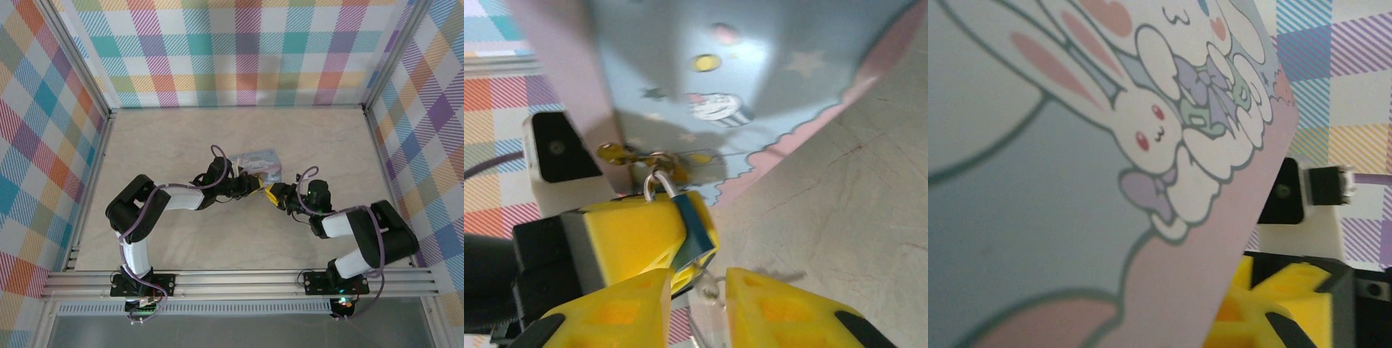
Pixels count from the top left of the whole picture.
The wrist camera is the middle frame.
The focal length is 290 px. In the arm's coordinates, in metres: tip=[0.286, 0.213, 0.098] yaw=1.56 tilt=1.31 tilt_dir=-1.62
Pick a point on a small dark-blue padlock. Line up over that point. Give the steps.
Small dark-blue padlock: pixel (693, 228)
Where the gripper would land: (910, 236)
Gap right in the image ≈ -0.015 m
Gap up in the image ≈ 0.010 m
Image right, in the arm's axes = (cos(yaw), sin(yaw)) = (cos(1.56), sin(1.56)) = (0.011, 1.000)
Image up, in the arm's axes = (-sin(yaw), cos(yaw)) = (-1.000, 0.011)
Move = gap right × image right + gap up × image up = -0.015 × (0.011, 1.000) + 0.010 × (-1.000, 0.011) = (-0.010, -0.015) m
New position = tip + move = (0.286, 0.213) + (-0.010, -0.015) = (0.276, 0.198) m
Length of the move = √((-0.010)² + (-0.015)²) = 0.018 m
Lined up to begin with (within 0.02 m)? 0.018 < 0.02, so yes
